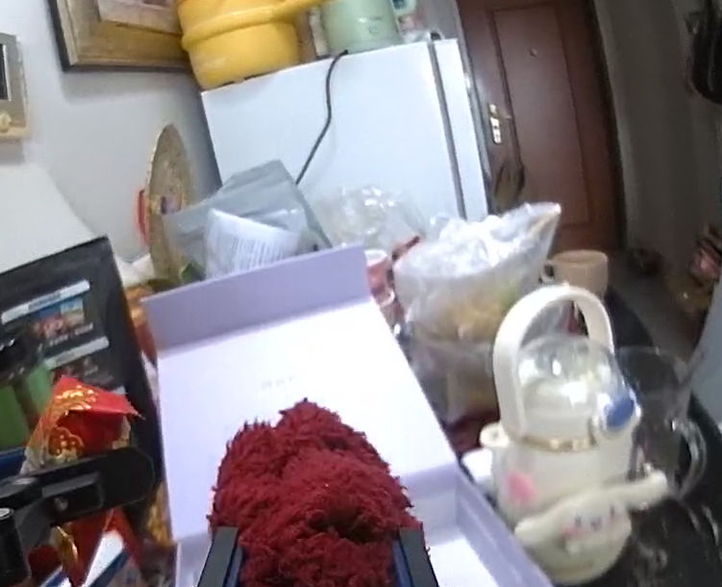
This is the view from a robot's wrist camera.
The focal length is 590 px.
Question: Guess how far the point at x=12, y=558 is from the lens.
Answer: Roughly 11.3 cm

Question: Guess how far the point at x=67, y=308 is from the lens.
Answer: Roughly 48.4 cm

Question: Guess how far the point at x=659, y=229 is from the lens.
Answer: Roughly 331.9 cm

